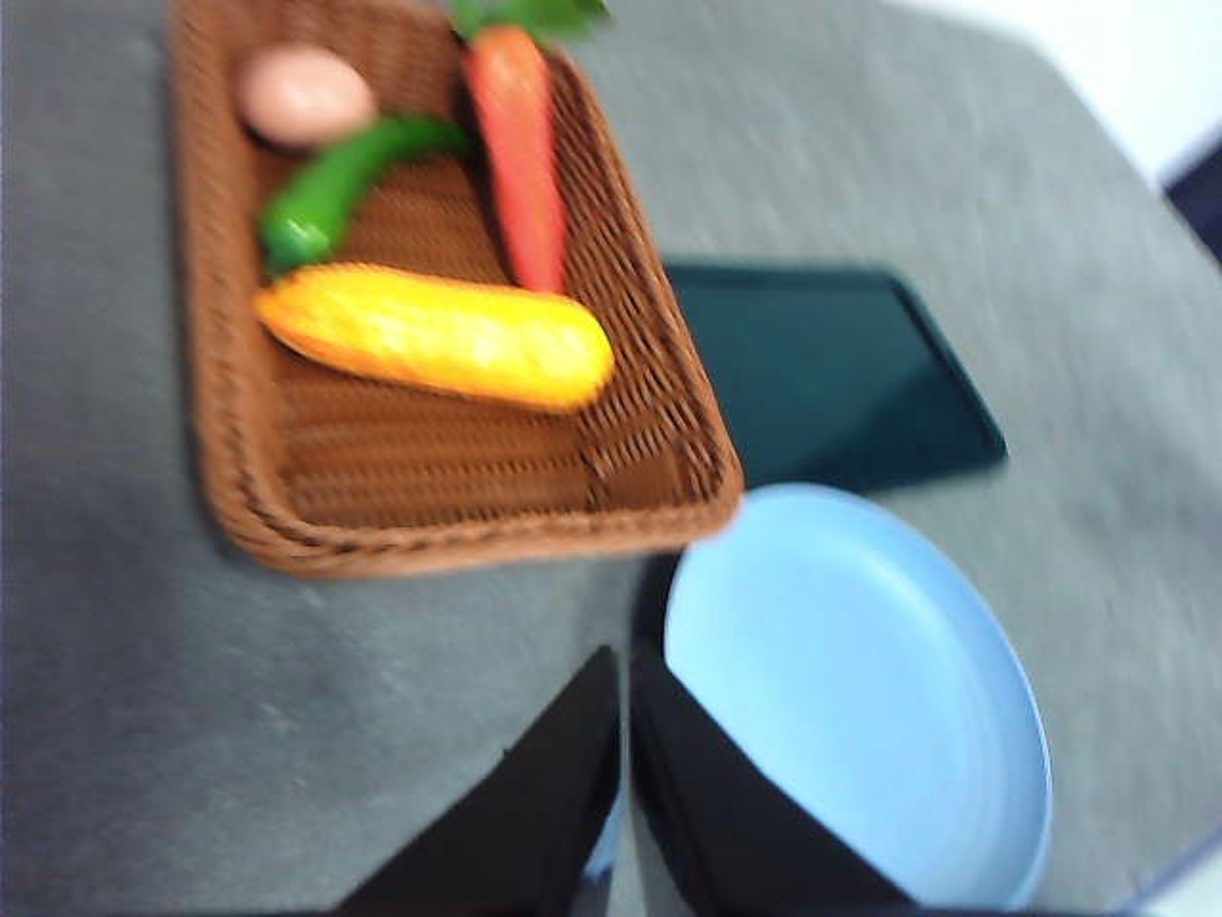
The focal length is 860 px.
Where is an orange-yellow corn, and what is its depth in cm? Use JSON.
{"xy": [440, 333], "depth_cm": 33.4}
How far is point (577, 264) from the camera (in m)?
0.422
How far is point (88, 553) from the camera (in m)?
0.291
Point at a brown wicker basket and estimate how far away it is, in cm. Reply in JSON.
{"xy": [459, 543], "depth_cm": 27.9}
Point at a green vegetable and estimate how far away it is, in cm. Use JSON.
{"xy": [335, 182], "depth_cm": 36.9}
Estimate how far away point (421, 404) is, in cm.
36.7
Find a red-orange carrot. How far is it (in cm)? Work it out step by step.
Location: (516, 144)
Opposite edges: (489, 168), (554, 154)
Span in the image = sqrt((554 - 489)^2 + (168 - 154)^2) = 66 px
Actual span: about 3.3 cm
Depth = focal length * actual span / span in the image = 860 * 3.3 / 66 = 43.0 cm
